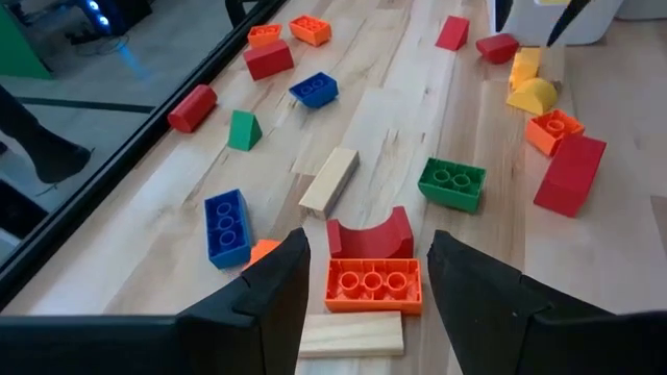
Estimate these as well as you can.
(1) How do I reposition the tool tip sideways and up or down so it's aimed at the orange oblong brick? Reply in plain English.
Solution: The move is 0.016m right and 0.088m down.
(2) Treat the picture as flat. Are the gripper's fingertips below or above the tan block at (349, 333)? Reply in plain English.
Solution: The gripper's fingertips appear above the tan block at (349, 333) in the picture.
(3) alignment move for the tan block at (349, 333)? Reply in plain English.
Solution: The move is 0.002m left and 0.104m down.
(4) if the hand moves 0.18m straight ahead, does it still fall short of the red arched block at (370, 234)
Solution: Nope
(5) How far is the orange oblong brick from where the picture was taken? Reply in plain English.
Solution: Approximately 0.235m.
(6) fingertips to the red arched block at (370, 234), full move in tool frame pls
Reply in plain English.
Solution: Move the gripper 0.016m right, 0.068m down and 0.143m forward.
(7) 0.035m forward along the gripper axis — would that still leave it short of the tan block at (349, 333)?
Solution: Yep
